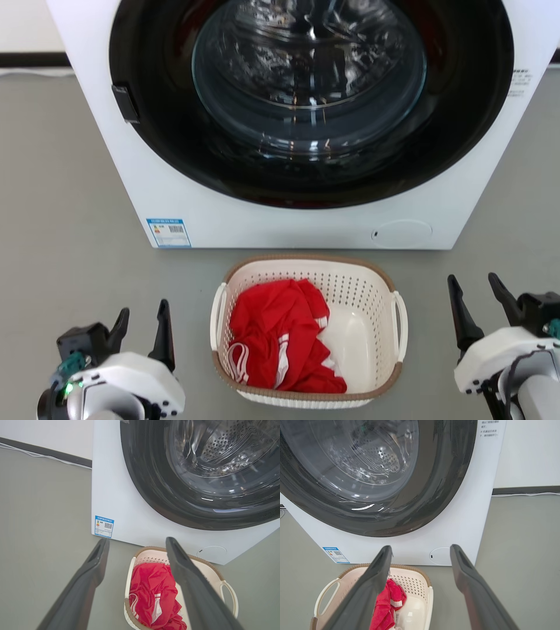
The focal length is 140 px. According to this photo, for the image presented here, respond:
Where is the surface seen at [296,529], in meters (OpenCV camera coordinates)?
(-0.894, 0.030, 1.018)

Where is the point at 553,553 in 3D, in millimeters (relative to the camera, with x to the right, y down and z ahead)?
(542, 114, 566)

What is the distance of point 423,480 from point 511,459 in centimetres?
67.9

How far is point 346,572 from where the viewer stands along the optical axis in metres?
0.46

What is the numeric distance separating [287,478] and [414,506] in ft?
1.16

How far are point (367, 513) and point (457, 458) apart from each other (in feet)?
0.89

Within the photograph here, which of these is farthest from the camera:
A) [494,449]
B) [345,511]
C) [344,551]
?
[344,551]

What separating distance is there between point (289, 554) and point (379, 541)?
0.70 meters

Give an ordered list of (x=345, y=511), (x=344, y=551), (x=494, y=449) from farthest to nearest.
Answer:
1. (x=344, y=551)
2. (x=345, y=511)
3. (x=494, y=449)

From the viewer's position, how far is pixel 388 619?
1.298ft

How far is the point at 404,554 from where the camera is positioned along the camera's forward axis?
537 millimetres

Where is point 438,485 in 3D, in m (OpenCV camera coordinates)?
(0.042, -0.089, 0.336)

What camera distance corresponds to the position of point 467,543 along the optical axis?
0.46 metres

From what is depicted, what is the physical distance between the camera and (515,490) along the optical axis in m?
0.86

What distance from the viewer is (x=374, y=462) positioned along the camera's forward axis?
1.300 feet

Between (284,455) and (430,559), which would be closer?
(284,455)

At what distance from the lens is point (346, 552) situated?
58.9 centimetres

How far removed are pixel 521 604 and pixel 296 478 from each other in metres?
0.76

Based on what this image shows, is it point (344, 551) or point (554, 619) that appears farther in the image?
point (344, 551)

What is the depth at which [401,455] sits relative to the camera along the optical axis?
367mm

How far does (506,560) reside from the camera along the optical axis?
57.2 centimetres

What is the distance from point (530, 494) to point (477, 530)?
704 mm

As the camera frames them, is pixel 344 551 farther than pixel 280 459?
Yes
